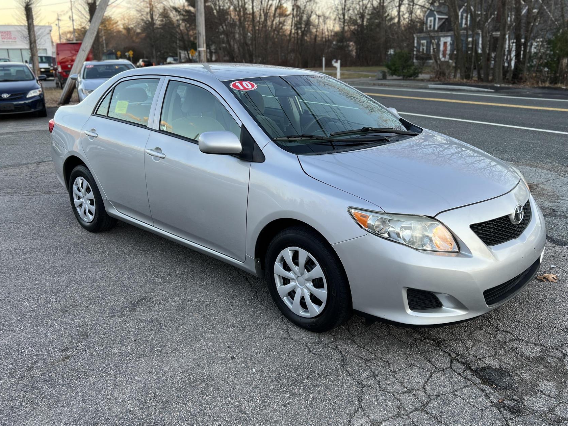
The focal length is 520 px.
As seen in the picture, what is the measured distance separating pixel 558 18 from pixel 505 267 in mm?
28594

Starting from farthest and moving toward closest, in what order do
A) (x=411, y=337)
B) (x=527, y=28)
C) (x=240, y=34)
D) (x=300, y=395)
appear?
(x=240, y=34) → (x=527, y=28) → (x=411, y=337) → (x=300, y=395)

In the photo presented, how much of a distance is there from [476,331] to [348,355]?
2.92ft

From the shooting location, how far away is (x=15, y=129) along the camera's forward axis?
12873 mm

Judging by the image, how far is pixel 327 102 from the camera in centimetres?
418

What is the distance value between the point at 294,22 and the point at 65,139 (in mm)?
50158

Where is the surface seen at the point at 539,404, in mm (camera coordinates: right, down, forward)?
(1309, 981, 2642)

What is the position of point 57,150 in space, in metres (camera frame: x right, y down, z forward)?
(-2.35, -0.65, 5.48)

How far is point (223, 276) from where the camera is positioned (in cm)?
426

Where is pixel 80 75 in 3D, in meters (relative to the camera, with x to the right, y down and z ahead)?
(-5.89, -4.00, 15.31)

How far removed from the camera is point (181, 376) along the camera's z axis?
2.99 meters

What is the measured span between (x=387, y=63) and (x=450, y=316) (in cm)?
3051

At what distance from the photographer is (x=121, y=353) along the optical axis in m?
3.24

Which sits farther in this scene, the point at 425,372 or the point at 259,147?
the point at 259,147

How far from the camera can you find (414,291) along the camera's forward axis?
2.87m

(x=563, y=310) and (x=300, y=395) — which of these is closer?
(x=300, y=395)

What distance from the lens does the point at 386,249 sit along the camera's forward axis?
282 centimetres

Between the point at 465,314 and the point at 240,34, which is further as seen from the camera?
the point at 240,34

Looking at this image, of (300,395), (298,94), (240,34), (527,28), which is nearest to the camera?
(300,395)

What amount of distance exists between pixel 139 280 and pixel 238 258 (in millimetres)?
1025

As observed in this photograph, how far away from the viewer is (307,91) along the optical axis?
4.19 metres

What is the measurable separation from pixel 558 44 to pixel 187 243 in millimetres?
23580

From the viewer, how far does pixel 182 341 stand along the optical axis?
335cm
